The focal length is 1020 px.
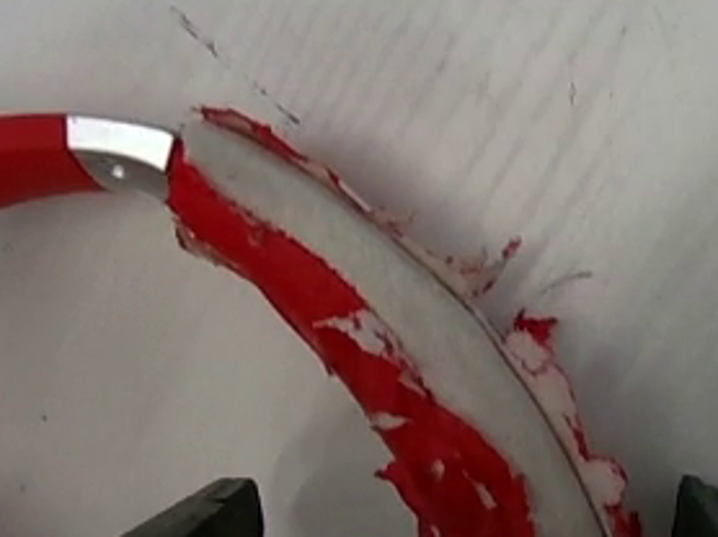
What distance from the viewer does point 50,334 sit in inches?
6.69

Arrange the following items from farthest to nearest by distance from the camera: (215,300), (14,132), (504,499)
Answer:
(215,300)
(14,132)
(504,499)

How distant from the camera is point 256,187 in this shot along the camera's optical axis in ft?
0.42

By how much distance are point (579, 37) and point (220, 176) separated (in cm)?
5.3

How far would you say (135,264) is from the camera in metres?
0.17

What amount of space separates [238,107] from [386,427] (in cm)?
5.8

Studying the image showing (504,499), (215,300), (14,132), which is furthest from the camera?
(215,300)

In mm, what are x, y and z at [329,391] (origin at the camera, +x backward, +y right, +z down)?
(-157, -4, 19)

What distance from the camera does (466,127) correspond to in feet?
0.49

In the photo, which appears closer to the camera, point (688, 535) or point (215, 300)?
point (688, 535)

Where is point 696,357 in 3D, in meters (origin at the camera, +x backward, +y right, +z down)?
(-0.140, 0.048, 0.013)

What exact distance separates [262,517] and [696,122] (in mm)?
86

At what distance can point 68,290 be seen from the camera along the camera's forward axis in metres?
0.17

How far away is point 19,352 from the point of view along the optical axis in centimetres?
17.2

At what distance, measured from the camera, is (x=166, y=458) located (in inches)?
6.53

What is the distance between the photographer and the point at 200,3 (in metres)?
0.16

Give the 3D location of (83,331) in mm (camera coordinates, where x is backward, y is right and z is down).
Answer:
(-168, -43, 11)

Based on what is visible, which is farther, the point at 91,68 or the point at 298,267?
the point at 91,68

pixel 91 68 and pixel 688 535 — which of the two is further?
pixel 91 68

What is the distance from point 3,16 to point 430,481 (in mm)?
100

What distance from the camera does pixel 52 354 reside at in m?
0.17
